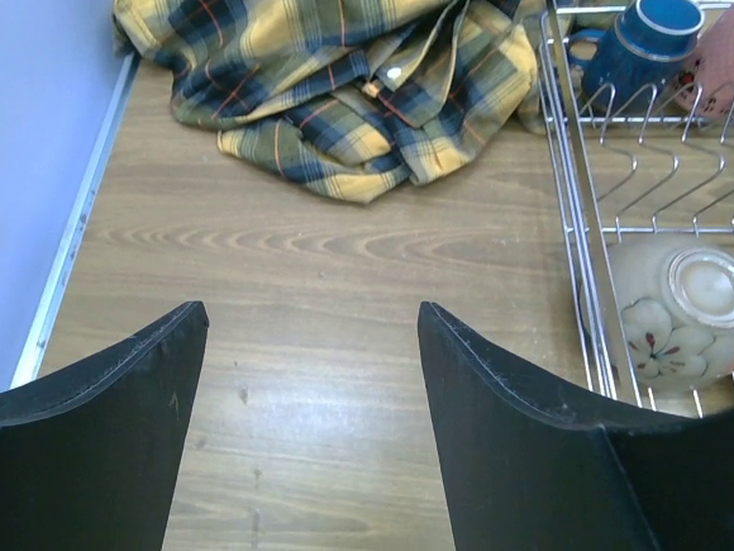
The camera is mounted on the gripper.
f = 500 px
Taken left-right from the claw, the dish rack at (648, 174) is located 29.0 centimeters right.
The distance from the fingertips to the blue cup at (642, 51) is 37.6 centimeters.
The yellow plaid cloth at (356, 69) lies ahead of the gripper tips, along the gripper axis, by 33.2 centimeters.
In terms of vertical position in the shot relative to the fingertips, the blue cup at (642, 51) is further up.
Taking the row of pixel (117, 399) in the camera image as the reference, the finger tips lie above it.
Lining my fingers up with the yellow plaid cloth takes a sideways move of 2.8 centimeters right.
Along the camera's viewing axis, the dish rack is 43.9 centimeters out.
